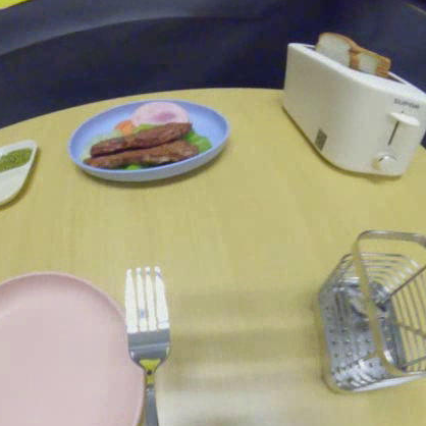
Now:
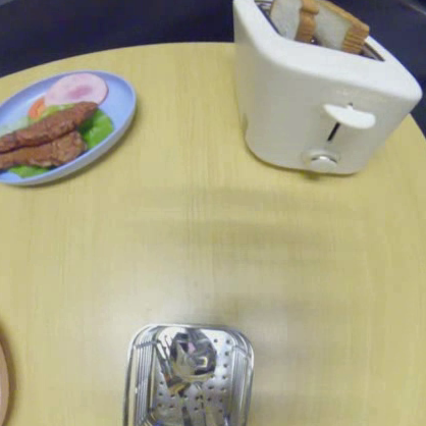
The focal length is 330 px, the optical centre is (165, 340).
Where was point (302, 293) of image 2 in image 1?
[407, 262]
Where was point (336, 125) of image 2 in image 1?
[395, 129]
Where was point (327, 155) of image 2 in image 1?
[390, 155]
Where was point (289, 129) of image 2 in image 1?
[363, 135]
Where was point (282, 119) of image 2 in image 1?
[359, 127]
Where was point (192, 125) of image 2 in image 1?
[272, 146]
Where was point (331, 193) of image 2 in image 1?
[392, 192]
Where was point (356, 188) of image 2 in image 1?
[404, 188]
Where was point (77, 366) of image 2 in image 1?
[233, 348]
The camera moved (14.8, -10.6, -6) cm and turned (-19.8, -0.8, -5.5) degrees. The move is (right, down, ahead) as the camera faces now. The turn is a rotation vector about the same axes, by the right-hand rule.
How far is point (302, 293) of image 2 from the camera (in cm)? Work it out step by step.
Same point in image 1: (407, 262)
Lens distortion: too large to triangulate
Depth ≈ 28.3 cm
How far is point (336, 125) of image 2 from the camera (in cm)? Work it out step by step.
Same point in image 1: (395, 129)
Lens distortion: too large to triangulate
Depth ≈ 17.2 cm
